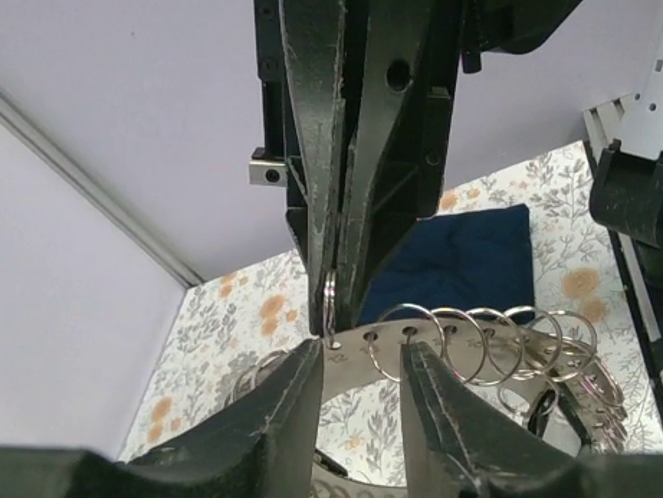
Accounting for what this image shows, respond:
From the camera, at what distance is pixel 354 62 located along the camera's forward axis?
17.6 cm

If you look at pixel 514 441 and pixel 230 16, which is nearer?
pixel 514 441

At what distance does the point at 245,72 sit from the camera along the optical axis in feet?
2.556

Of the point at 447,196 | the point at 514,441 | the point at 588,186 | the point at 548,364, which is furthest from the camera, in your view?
the point at 447,196

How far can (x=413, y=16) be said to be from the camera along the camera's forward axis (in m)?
0.170

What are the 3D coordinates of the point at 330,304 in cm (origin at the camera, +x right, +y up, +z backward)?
(0.0, -1.6, -15.9)

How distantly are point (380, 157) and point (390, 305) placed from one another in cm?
50.3

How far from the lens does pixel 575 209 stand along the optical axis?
63.0 centimetres

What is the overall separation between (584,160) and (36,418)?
2.573ft

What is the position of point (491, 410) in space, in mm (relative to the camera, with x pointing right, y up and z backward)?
(27, -28, -92)

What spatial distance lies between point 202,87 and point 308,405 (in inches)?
29.75

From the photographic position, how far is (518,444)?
77mm

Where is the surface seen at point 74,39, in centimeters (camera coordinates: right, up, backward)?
(-34.0, 27.7, -78.2)

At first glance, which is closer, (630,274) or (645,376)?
(645,376)

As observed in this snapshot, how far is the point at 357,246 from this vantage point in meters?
0.161

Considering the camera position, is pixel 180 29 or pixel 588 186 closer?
pixel 588 186

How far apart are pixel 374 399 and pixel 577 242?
0.281 meters

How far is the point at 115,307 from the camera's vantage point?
924 millimetres

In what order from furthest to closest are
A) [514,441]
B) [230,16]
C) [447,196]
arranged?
[447,196] → [230,16] → [514,441]

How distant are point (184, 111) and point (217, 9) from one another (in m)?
0.164

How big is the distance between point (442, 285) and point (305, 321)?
0.223 meters

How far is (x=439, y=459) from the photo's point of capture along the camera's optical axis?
0.071 metres

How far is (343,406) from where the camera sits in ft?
2.058
